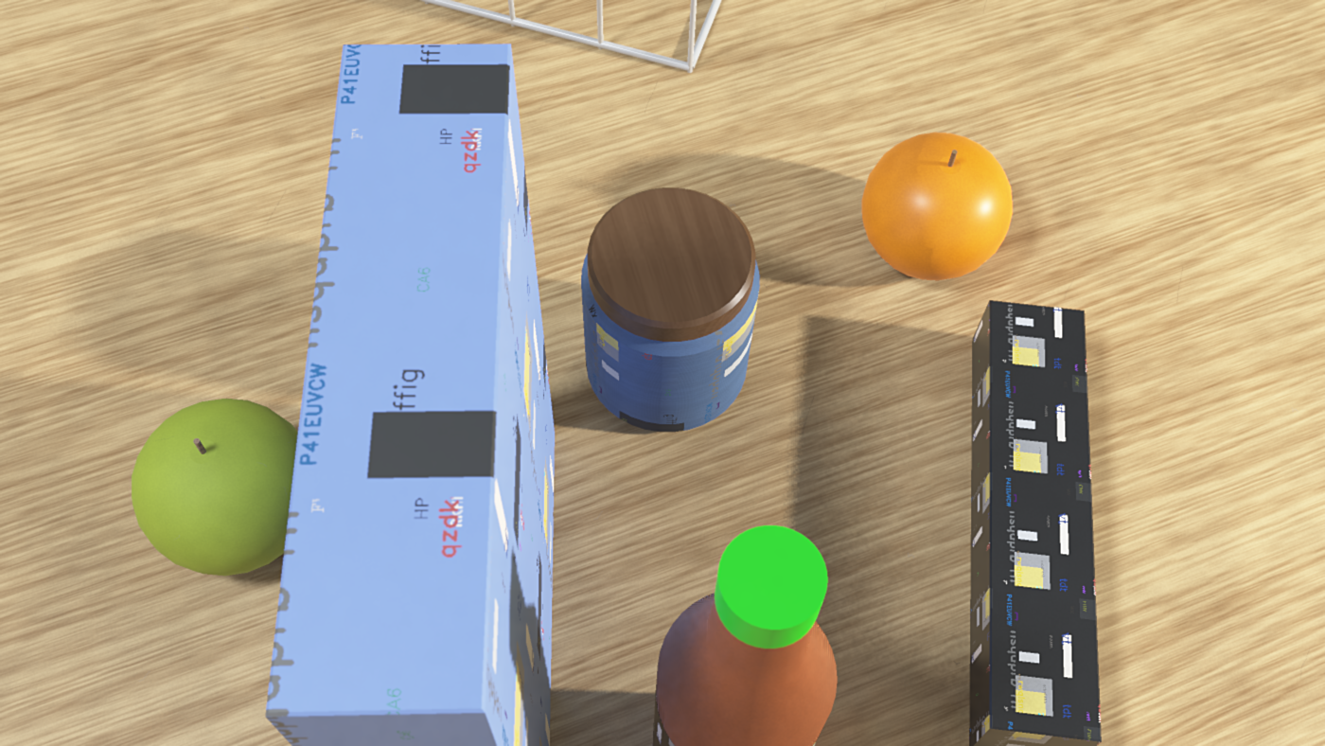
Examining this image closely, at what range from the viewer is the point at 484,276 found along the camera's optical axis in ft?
1.213

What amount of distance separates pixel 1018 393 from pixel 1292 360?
161 millimetres

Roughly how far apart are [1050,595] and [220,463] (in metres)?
0.350

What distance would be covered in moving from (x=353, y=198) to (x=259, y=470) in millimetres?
218

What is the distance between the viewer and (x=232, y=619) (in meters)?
0.599

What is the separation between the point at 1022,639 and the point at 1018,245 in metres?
0.229

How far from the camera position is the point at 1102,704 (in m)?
0.589

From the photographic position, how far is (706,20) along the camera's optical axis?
767 mm

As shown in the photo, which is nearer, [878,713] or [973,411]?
[878,713]

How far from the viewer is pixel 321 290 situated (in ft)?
1.203

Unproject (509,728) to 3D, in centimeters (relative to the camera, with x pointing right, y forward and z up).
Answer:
(-4.3, 37.9, -9.9)

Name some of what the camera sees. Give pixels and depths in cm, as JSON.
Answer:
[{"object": "box", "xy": [421, 424], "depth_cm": 34.8}, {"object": "jar", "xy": [668, 308], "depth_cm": 56.5}]

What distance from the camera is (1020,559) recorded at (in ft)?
1.901

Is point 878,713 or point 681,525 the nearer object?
point 878,713

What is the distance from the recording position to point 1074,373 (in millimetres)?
623

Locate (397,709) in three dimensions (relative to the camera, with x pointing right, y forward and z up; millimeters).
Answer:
(-61, 313, -78)

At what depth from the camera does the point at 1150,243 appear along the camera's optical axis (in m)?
0.706

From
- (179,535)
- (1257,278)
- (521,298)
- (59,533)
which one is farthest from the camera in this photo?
(1257,278)
